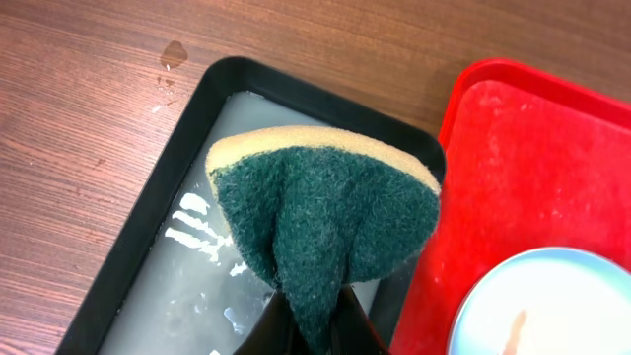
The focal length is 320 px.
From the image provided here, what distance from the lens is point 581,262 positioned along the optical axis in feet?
0.84

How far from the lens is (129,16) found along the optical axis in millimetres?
282

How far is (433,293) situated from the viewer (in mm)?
248

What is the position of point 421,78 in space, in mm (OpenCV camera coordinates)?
(96, -90, 289)

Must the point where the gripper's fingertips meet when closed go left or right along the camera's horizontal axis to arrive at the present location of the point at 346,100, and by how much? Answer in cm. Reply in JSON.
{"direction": "right", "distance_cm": 2.3}

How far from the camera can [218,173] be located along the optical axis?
0.06 metres

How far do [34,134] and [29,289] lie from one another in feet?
0.39

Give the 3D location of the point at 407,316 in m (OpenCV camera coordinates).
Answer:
(0.070, 0.105, 0.243)

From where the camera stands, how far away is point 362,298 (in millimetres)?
242

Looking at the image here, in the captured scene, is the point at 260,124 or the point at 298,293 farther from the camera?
the point at 260,124

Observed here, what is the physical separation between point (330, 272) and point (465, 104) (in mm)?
264

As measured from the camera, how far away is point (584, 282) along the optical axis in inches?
10.10

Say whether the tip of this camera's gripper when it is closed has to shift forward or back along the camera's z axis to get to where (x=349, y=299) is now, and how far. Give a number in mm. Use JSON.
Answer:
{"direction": "back", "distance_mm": 20}

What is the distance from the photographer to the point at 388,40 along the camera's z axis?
295 mm

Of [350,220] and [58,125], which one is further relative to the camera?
[58,125]

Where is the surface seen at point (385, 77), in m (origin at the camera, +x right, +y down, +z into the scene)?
(0.062, -0.090, 0.287)

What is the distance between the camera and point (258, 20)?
290mm

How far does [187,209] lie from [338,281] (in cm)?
20.1

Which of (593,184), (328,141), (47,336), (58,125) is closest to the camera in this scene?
(328,141)

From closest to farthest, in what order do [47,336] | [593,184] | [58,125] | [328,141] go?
[328,141], [47,336], [58,125], [593,184]

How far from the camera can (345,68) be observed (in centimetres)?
28.6

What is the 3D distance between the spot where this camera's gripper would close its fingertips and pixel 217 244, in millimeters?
166

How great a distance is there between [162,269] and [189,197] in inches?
2.22

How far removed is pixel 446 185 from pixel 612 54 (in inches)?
8.99

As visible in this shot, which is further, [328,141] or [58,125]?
[58,125]

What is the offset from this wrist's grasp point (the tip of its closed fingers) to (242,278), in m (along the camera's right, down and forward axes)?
(-0.054, 0.042, 0.144)

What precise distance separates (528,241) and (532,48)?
186 millimetres
